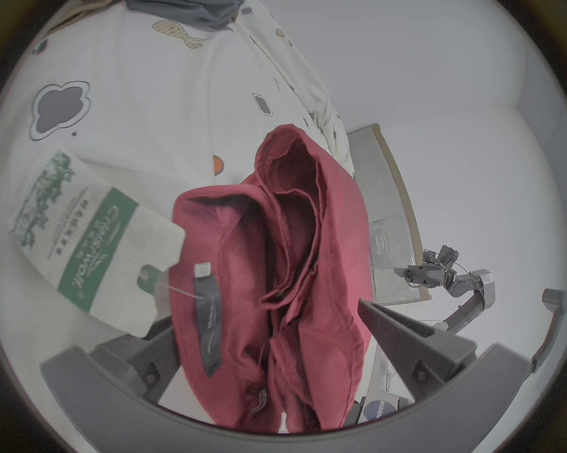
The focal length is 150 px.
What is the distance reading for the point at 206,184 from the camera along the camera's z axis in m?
0.096

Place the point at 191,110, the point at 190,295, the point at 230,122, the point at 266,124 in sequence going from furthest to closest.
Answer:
the point at 266,124 → the point at 230,122 → the point at 191,110 → the point at 190,295

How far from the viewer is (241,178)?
0.444ft

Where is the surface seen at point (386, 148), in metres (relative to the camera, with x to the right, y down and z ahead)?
(0.887, -0.682, 1.076)

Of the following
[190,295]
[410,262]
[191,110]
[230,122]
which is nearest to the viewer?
[190,295]

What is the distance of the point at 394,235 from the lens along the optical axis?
0.923 meters

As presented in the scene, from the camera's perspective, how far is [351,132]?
1.246 m

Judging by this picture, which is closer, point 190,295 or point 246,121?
point 190,295

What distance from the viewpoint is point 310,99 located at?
0.459 m

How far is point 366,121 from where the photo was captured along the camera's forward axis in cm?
110.7

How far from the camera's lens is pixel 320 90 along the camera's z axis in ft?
1.462

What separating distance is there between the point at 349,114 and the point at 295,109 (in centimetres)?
106.7

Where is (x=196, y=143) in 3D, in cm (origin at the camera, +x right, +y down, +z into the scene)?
(-6.5, -6.2, 9.6)

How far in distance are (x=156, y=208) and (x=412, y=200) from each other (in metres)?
1.449

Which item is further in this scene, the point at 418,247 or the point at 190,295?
the point at 418,247

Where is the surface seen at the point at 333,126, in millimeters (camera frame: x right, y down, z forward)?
(215, -433, 563)

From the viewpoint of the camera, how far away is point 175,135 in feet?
0.267

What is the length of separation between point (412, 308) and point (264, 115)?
3.815ft

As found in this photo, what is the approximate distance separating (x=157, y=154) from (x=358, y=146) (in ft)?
4.924

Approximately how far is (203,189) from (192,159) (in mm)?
41

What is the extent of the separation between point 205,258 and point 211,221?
2.1 cm

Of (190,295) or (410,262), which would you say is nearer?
(190,295)

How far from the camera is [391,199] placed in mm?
971
